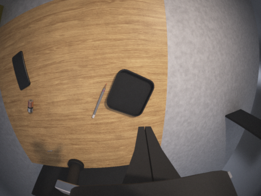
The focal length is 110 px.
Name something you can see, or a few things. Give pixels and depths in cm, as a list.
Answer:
- tray [130,93]: 40.4 cm
- phone [21,70]: 28.5 cm
- pencil [99,101]: 38.7 cm
- battery [30,105]: 32.2 cm

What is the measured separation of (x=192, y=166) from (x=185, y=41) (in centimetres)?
255.7

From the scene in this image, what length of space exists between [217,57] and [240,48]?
3.234ft

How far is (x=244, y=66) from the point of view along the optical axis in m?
1.42

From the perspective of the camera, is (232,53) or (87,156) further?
(232,53)

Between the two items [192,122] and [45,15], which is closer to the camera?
[45,15]

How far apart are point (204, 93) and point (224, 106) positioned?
75.5cm

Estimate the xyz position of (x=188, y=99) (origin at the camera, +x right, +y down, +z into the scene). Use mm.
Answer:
(756, 13, 1326)

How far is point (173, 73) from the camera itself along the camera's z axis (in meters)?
1.18

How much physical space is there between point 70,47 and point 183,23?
1302mm

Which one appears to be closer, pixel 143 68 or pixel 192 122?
pixel 143 68

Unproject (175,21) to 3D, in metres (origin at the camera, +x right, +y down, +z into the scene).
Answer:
(0.515, -0.874, 0.992)

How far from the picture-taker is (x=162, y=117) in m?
0.47

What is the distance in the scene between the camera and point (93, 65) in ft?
1.16

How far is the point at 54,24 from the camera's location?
0.901ft

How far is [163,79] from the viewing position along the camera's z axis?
0.41 m

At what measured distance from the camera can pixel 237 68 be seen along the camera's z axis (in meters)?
1.39

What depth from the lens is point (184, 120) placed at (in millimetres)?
1428
